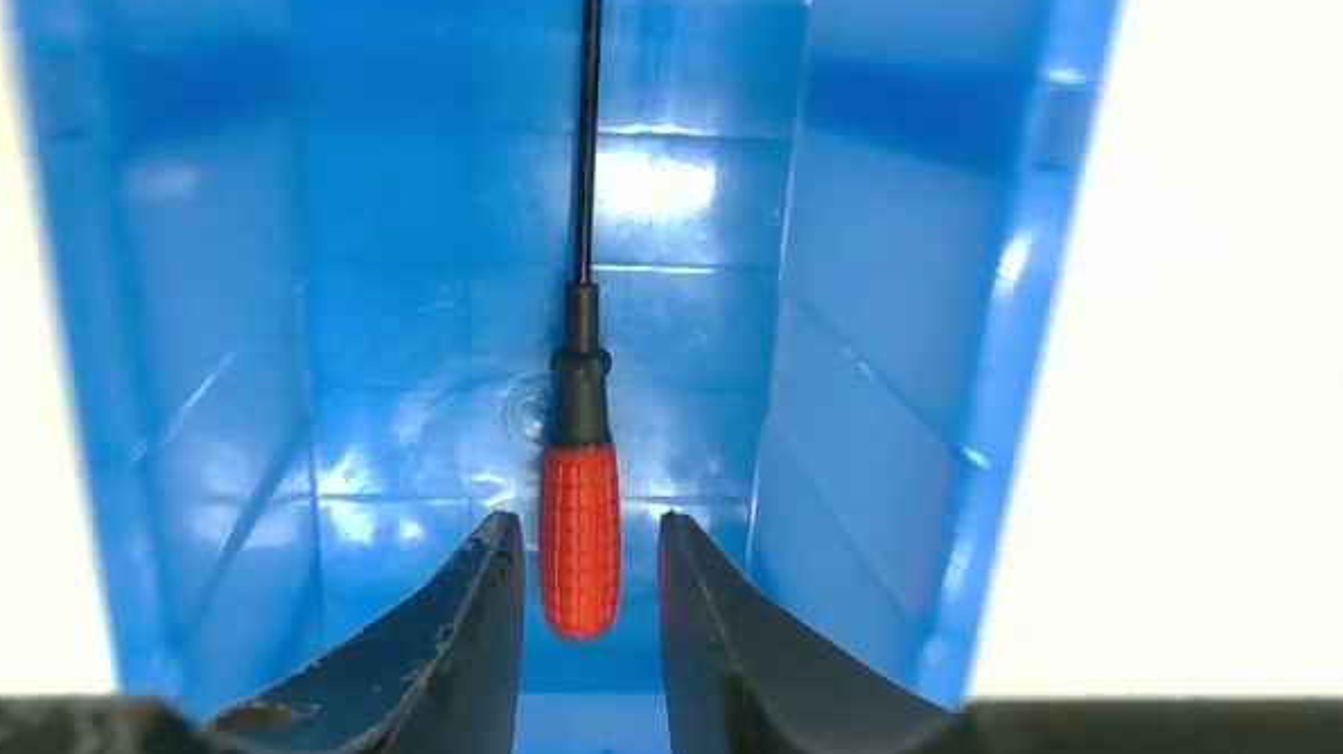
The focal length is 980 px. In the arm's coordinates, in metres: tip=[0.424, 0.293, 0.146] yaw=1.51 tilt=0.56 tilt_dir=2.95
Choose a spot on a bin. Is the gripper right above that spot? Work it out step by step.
Bin: pixel (93, 272)
Spot straight below the gripper: (561, 338)
Offset right in the image ≈ -0.069 m
Offset up in the image ≈ 0.039 m
Image right, in the arm's axes = (cos(yaw), sin(yaw)) = (cos(1.51), sin(1.51)) = (0.061, 0.998)
Image up, in the arm's axes = (-sin(yaw), cos(yaw)) = (-0.998, 0.061)
Move = offset right × image right + offset up × image up = -0.069 × (0.061, 0.998) + 0.039 × (-0.998, 0.061) = (-0.043, -0.066) m
Target = tip + move = (0.424, 0.293) + (-0.043, -0.066) = (0.381, 0.227) m
Distance to move = √((-0.043)² + (-0.066)²) = 0.079 m
Lined up (within 0.02 m)? 0.079 ≥ 0.02, so no
